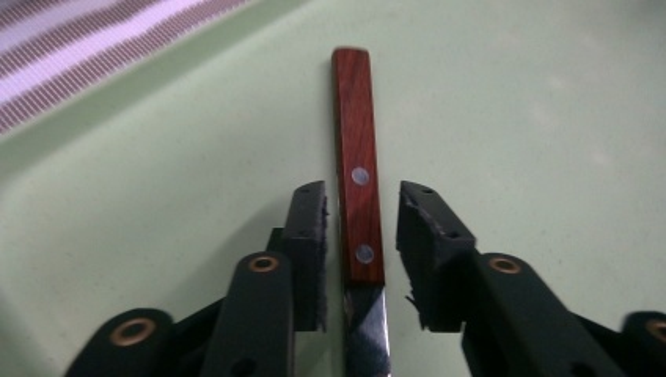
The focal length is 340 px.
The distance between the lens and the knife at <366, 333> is 87 mm.
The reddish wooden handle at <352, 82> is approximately 12 mm in width.
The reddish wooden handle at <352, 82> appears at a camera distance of 127 mm.
